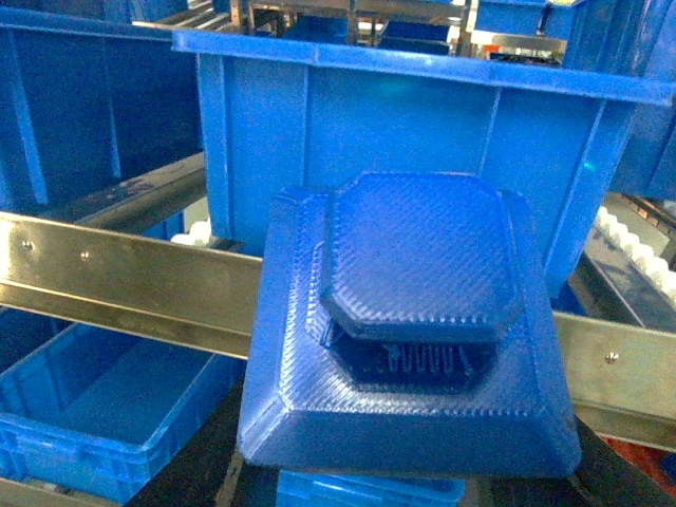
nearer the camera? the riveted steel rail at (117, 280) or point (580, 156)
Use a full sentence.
Of point (580, 156) and the riveted steel rail at (117, 280), the one nearer the lens is point (580, 156).
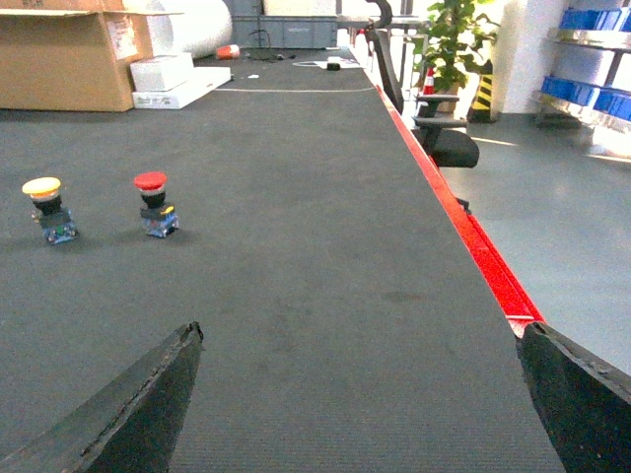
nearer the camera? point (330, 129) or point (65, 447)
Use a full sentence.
Of point (65, 447) and point (330, 129), the one nearer the lens is point (65, 447).
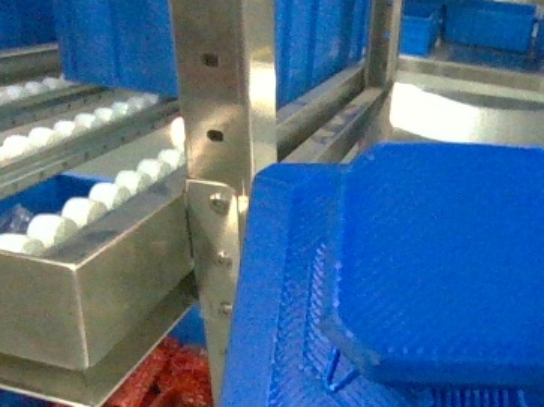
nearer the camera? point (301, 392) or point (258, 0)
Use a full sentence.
Of point (258, 0) and point (301, 392), the one nearer the lens is point (301, 392).
